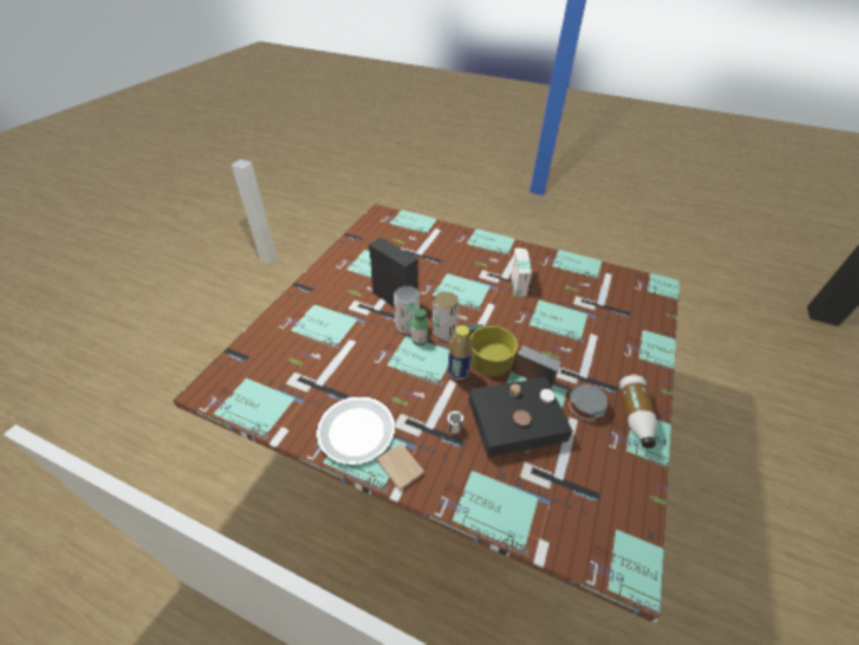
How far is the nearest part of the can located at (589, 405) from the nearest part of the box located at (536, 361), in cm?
5

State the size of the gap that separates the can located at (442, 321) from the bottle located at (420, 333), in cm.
2

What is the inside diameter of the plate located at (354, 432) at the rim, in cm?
16

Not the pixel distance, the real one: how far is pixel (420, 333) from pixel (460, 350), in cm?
16

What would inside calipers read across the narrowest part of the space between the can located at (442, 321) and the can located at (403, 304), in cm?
4

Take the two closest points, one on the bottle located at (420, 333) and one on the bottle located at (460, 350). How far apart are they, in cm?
10

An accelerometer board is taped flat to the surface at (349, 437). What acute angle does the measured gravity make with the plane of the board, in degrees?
90

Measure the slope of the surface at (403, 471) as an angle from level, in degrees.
1

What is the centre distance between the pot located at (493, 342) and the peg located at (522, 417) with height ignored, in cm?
22

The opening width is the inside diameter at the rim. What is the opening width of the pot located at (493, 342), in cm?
11

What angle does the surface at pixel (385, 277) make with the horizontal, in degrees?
90

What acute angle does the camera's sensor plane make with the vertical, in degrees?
45

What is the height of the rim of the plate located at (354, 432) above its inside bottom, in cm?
1

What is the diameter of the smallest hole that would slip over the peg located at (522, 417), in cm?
4

